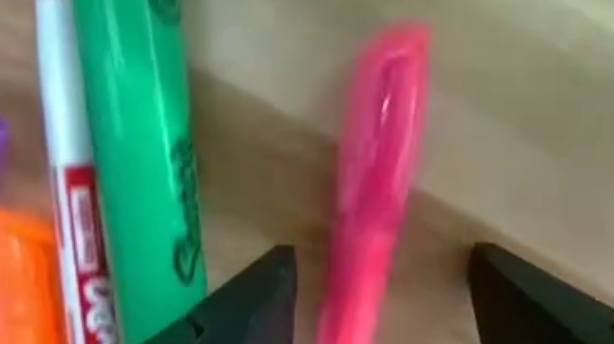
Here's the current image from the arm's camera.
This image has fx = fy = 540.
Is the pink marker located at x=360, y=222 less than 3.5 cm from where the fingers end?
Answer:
Yep.
